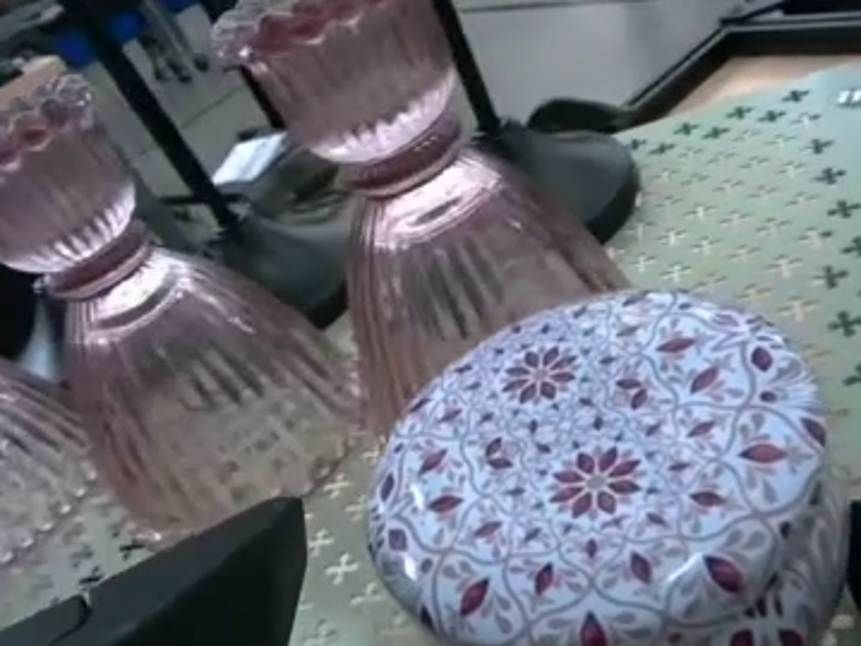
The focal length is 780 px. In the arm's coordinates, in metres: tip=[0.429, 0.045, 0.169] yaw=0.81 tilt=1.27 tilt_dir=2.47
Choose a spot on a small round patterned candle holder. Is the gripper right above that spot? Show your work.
Small round patterned candle holder: at (603, 515)
Going straight down, the gripper lands at: (579, 532)
Error right in the picture ~ 0.005 m
Error up in the picture ~ -0.017 m, after correcting for the viewing angle (in raw pixels, the point is above the landing spot)
Picture right, in the arm's axes = (cos(yaw), sin(yaw)) = (cos(0.81), sin(0.81)) = (0.689, 0.724)
Picture up, in the arm's axes = (-sin(yaw), cos(yaw)) = (-0.724, 0.689)
Move = error right * picture right + error up * picture up = 0.005 * (0.689, 0.724) + (-0.017) * (-0.724, 0.689) = (0.016, -0.008) m
New position = tip + move = (0.429, 0.045) + (0.016, -0.008) = (0.445, 0.037) m
Length of the move = sqrt(0.016**2 + (-0.008)**2) = 0.018 m
Lined up (within 0.02 m)? 0.018 < 0.02, so yes
